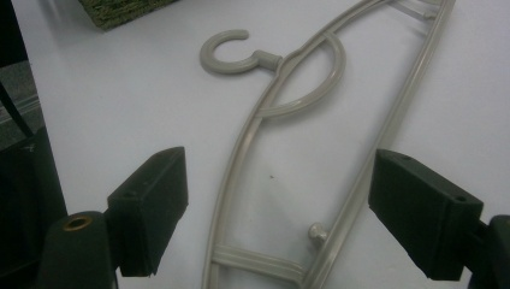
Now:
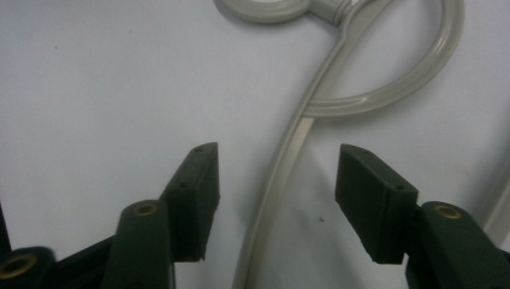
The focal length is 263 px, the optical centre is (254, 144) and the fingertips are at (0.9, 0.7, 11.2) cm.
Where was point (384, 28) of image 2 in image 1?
[304, 70]
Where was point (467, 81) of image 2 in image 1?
[356, 93]
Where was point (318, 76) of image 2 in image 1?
[263, 96]
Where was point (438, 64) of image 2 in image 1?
[334, 82]
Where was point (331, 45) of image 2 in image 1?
[270, 80]
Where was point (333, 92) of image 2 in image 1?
[274, 103]
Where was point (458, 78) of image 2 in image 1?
[351, 92]
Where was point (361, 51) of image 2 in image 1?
[291, 82]
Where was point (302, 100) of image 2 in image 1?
[253, 109]
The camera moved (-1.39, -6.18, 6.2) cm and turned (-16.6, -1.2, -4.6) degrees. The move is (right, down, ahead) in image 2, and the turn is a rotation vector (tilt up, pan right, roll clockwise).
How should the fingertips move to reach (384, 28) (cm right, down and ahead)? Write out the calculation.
In image 1: (304, 70)
Lens distortion: small
Without the rotation = (304, 70) rotated by (16.6, 1.2, 4.6) degrees = (327, -17)
Shift in x = 327 - 384 = -57 px
Pixels from centre = 327 - 254 = 73 px
Depth = (focal length * move right - pixels from centre * move ahead) / shift = (263 * (-1.39) - 73 * 6.2) / (-57) = (-365.57 - 452.6) / (-57) = -818.17 / (-57) = 14.4 cm
Right of the camera = (x - centre x) * depth / focal length = (384 - 254) * 14.4 / 263 = 7.1 cm
Down from the camera = (y - centre y) * depth / focal length = (28 - 144) * 14.4 / 263 = -6.4 cm
Offset = (right, down, depth) - fingertips = (7.1, -6.4, 14.4) - (0.9, 0.7, 11.2) = (6.2, -7.1, 3.2) cm
Is that point where the fingertips would close? no
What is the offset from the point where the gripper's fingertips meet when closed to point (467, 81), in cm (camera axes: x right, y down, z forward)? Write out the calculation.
In image 1: (356, 93)
Lens distortion: small
Without the rotation = (356, 93) rotated by (16.6, 1.2, 4.6) degrees = (381, 16)
Shift in x = 381 - 467 = -86 px
Pixels from centre = 381 - 254 = 127 px
Depth = (focal length * move right - pixels from centre * move ahead) / shift = (263 * (-1.39) - 127 * 6.2) / (-86) = (-365.57 - 787.4) / (-86) = -1152.97 / (-86) = 13.4 cm
Right of the camera ≈ 11.0 cm
Down from the camera ≈ -3.3 cm
Offset = (right, down, depth) - fingertips = (11.0, -3.3, 13.4) - (0.9, 0.7, 11.2) = (10.1, -4.0, 2.2) cm
Is that point where the fingertips would close? no
